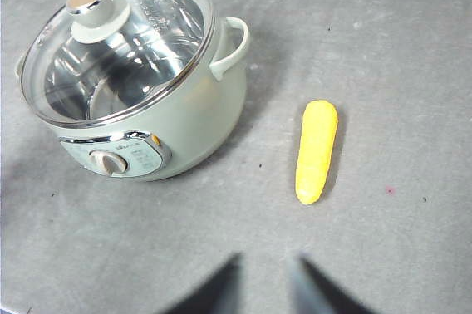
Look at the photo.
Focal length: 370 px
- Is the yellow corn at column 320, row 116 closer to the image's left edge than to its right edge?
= no
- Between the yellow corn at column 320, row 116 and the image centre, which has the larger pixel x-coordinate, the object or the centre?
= the object
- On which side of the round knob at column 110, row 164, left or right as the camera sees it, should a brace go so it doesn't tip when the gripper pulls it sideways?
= right
